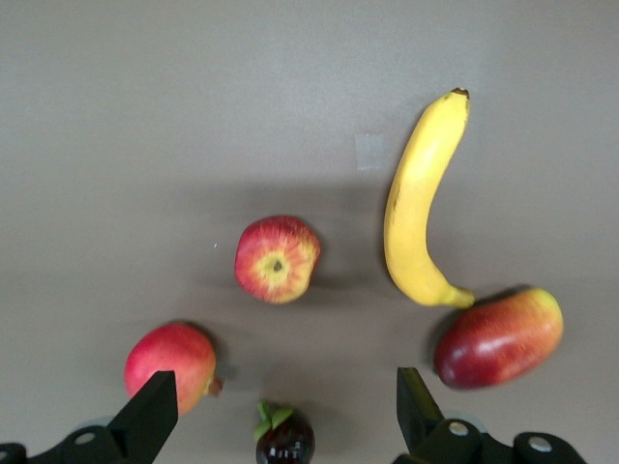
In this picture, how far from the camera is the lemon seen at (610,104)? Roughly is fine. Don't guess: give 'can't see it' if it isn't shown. can't see it
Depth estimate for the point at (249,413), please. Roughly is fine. The distance from the camera to the point at (249,413) is 40 cm.
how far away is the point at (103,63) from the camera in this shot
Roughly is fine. The point at (103,63) appears at a camera distance of 32 cm.
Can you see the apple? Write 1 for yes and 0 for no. 1
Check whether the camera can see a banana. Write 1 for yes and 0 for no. 1
